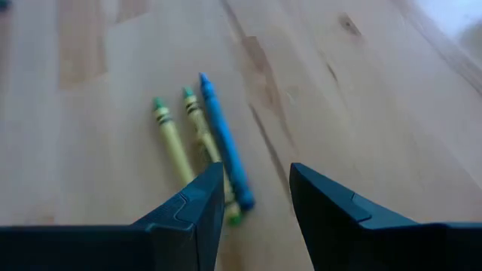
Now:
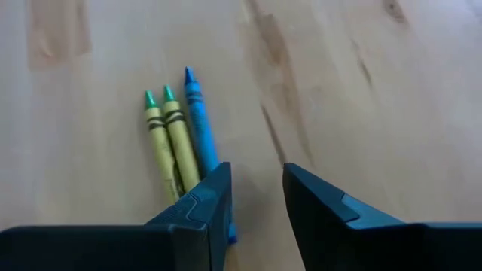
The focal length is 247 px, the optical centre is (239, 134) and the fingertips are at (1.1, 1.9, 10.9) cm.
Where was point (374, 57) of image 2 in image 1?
[338, 62]
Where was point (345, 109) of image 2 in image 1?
[318, 103]
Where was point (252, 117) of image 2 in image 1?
[242, 113]
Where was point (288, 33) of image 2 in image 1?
[268, 48]
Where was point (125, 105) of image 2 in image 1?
[138, 108]
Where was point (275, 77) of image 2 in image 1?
[259, 81]
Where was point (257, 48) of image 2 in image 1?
[244, 61]
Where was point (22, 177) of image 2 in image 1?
[42, 177]
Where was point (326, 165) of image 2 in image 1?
[307, 151]
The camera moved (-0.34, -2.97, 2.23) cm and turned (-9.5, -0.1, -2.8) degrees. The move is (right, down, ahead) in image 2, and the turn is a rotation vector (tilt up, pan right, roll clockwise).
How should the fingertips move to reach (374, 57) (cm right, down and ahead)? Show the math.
In image 1: (338, 62)
Lens distortion: small
Corrected for the turn = (338, 62) rotated by (9.5, 0.1, 2.8) degrees = (350, 20)
Disparity in y = 20 - 57 = -37 px
Pixels from centre = 20 - 134 = -114 px
Depth = (focal length * move down - pixels from centre * move ahead) / disparity = (247 * (-2.97) - (-114) * 2.23) / (-37) = (-733.59 - (-254.22)) / (-37) = -479.37 / (-37) = 13.0 cm
Right of the camera = (x - centre x) * depth / focal length = (374 - 239) * 13.0 / 247 = 7.1 cm
Down from the camera = (y - centre y) * depth / focal length = (57 - 134) * 13.0 / 247 = -4.1 cm
From the fingertips = (right, down, depth) - fingertips = (7.1, -4.1, 13.0) - (1.1, 1.9, 10.9) = (6.0, -6.0, 2.1) cm
Would closing now pinch that exact spot? no
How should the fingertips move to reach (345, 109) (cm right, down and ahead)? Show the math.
In image 1: (318, 103)
Lens distortion: small
Corrected for the turn = (318, 103) rotated by (9.5, 0.1, 2.8) degrees = (324, 64)
Disparity in y = 64 - 109 = -45 px
Pixels from centre = 64 - 134 = -70 px
Depth = (focal length * move down - pixels from centre * move ahead) / disparity = (247 * (-2.97) - (-70) * 2.23) / (-45) = (-733.59 - (-156.1)) / (-45) = -577.49 / (-45) = 12.8 cm
Right of the camera = (x - centre x) * depth / focal length = (345 - 239) * 12.8 / 247 = 5.5 cm
Down from the camera = (y - centre y) * depth / focal length = (109 - 134) * 12.8 / 247 = -1.3 cm
From the fingertips = (right, down, depth) - fingertips = (5.5, -1.3, 12.8) - (1.1, 1.9, 10.9) = (4.4, -3.2, 1.9) cm
Would closing now pinch that exact spot? no
